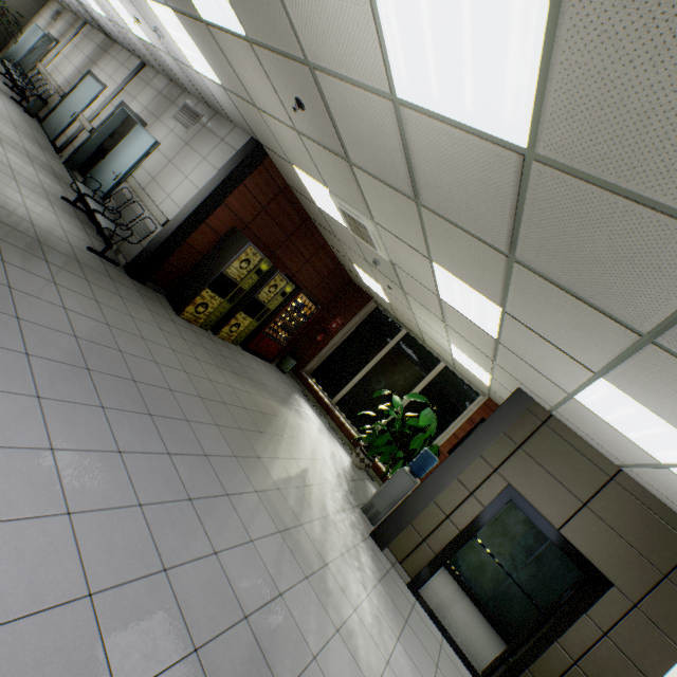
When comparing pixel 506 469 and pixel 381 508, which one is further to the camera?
pixel 381 508

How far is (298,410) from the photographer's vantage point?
25.1ft

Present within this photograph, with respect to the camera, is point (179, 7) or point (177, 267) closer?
point (179, 7)

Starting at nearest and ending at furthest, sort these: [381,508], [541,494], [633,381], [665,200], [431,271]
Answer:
[665,200]
[633,381]
[431,271]
[541,494]
[381,508]

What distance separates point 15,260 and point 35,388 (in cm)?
204

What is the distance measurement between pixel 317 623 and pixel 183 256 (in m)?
5.96

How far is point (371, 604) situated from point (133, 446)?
3.14 metres

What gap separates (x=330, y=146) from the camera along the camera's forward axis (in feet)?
12.0

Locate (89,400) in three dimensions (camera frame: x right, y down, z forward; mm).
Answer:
(-2150, 534, 2922)

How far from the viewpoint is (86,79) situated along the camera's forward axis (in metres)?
9.91

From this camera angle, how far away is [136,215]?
635cm

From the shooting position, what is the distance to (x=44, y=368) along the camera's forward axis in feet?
9.23

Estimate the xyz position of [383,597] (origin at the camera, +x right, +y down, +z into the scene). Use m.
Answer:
(0.55, 3.19, 4.18)

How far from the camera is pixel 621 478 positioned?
4488 mm

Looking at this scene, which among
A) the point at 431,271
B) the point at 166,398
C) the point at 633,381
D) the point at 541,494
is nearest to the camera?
the point at 633,381

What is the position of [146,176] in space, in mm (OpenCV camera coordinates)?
(-3930, -3324, 6930)

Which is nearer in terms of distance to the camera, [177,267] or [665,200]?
[665,200]

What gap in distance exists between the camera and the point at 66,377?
2924mm

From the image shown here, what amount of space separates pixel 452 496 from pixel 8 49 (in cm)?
2345

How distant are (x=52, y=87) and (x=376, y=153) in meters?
13.8

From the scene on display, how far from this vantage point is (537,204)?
1.98 m

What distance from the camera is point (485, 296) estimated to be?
11.9 ft

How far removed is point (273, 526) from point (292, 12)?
14.5 ft
